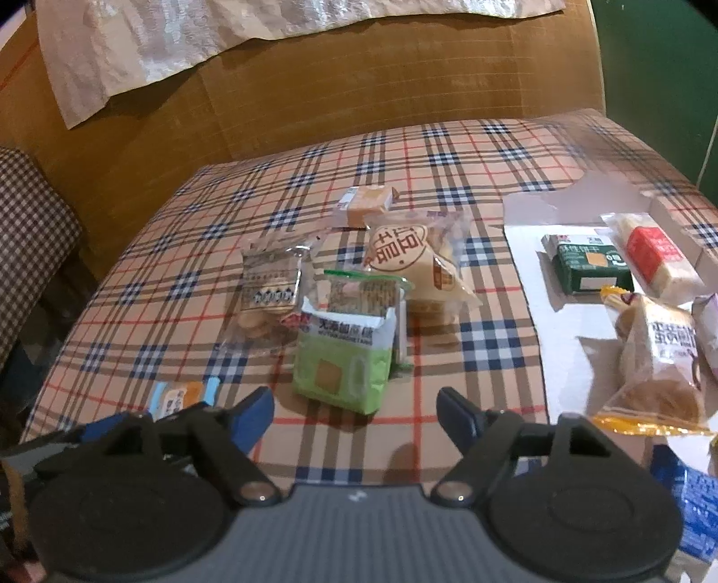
Operator: Please work out how wide the green pack at (342,361) is. I need it in cm.
Robot: The green pack at (342,361): about 5.7cm.
Operator: Need depth of the plaid cloth at (151,324) from the camera. I need it in cm.
Robot: Its depth is about 30.6cm.
